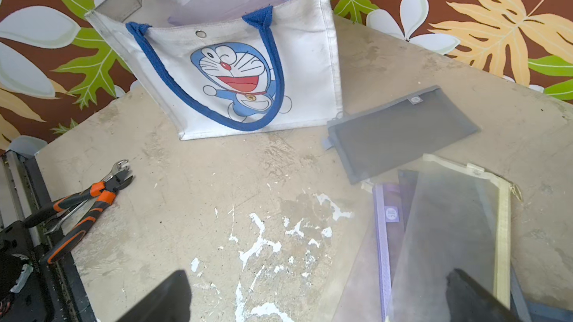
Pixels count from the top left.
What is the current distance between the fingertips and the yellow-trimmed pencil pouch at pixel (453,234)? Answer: 11.2 in
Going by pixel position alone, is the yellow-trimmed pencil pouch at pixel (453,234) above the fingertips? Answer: yes
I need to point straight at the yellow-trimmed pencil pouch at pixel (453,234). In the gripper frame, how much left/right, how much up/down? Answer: 6.5 in to the right and 6.0 in down
